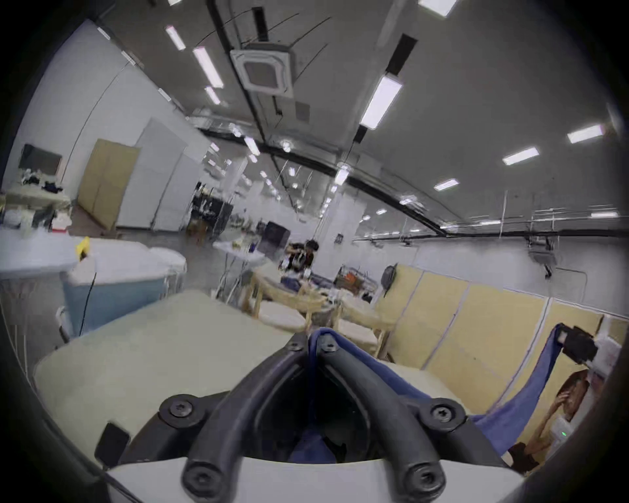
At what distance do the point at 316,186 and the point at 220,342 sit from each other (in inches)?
327.94

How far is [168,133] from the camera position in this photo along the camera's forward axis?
7.484 ft

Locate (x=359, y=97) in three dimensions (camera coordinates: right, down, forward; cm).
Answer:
(122.4, -424.3, 386.9)

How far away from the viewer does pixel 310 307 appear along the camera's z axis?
1.283 m

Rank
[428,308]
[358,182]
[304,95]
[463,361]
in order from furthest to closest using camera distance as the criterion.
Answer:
[358,182]
[304,95]
[428,308]
[463,361]

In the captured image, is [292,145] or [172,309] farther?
[292,145]

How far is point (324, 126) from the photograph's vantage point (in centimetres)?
585.0

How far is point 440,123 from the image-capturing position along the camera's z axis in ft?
11.258

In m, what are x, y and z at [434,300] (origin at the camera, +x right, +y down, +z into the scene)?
(1.527, 0.613, 2.020)

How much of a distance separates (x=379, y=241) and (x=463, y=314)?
707.7cm

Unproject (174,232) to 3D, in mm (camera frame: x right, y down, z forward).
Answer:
(-3599, -512, 3929)

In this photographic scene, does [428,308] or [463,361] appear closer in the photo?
[463,361]

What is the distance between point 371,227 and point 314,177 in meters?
3.546

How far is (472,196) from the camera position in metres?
5.373

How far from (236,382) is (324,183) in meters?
8.607

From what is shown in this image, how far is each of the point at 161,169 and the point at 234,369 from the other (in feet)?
12.817

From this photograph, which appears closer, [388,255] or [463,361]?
[463,361]

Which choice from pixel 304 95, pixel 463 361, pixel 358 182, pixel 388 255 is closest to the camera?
pixel 463 361

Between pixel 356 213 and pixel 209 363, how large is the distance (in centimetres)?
711.3

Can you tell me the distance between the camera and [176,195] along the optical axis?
131.83 inches

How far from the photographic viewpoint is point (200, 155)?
535.6cm

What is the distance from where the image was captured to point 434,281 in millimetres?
2182

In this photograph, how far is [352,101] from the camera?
4.106 m
